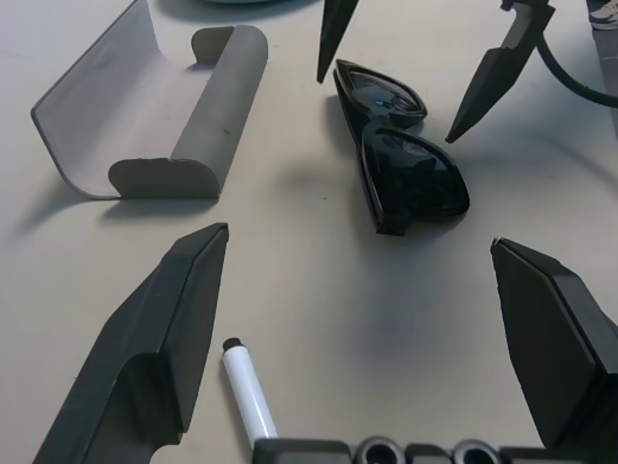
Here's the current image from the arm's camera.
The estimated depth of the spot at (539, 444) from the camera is 15 cm.
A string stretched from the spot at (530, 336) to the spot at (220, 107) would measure 21 cm.
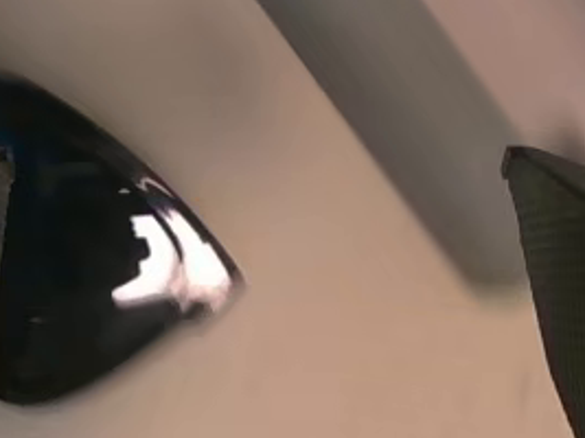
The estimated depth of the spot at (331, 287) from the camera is 20 cm.
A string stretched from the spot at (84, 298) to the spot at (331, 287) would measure 6 cm.
